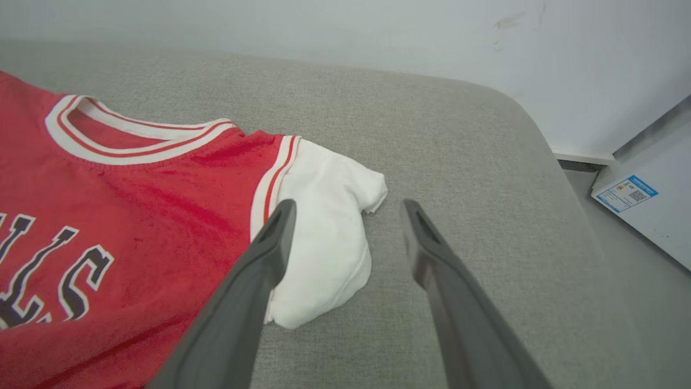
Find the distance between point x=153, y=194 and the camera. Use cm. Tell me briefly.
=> The scene depth at point x=153, y=194 is 19.3 centimeters.
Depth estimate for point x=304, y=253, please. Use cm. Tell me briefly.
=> The scene depth at point x=304, y=253 is 17.1 centimeters.
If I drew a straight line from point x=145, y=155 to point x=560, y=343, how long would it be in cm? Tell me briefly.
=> Going straight from point x=145, y=155 to point x=560, y=343 covers 35.6 centimeters.
